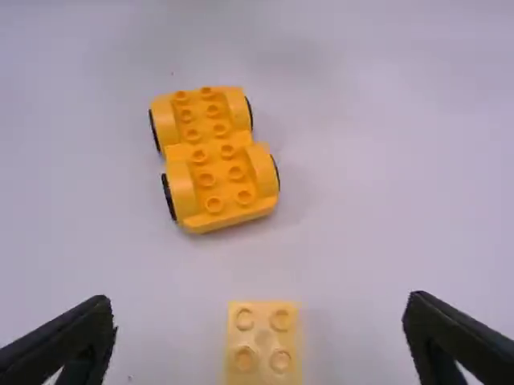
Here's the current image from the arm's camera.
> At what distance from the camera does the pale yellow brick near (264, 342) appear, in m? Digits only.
0.136
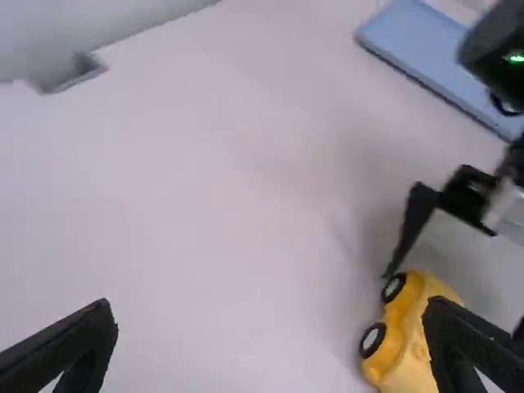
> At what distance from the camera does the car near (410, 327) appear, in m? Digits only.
0.215
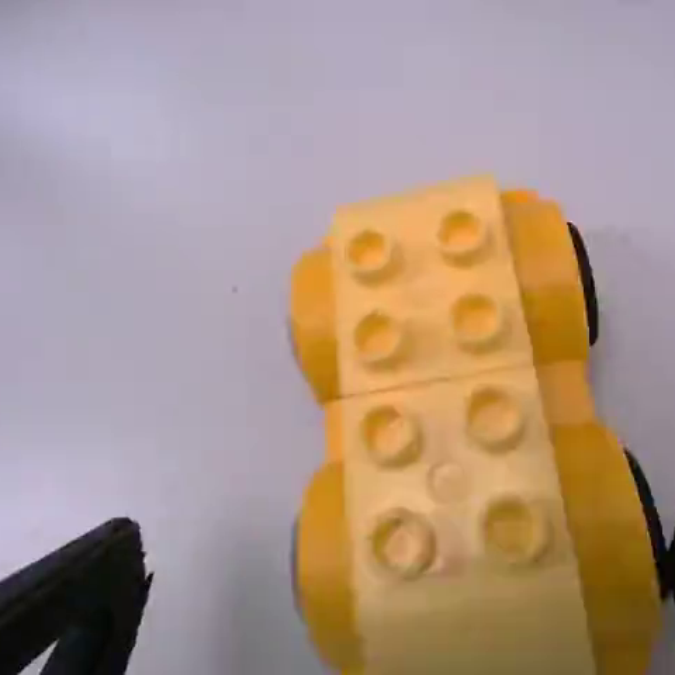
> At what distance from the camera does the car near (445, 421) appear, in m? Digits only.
0.087
